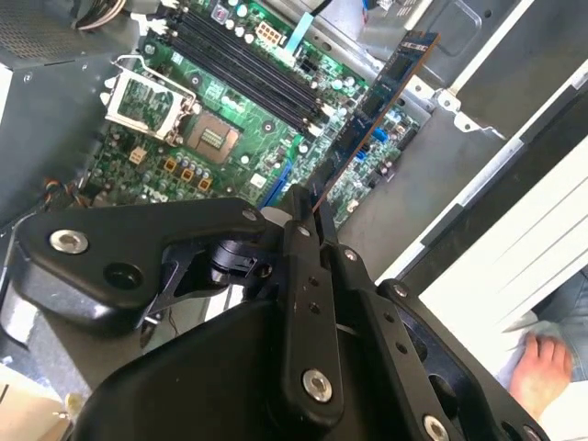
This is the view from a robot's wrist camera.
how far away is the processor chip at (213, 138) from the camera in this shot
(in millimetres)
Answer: 343
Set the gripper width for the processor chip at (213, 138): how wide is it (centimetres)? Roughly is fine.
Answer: 4
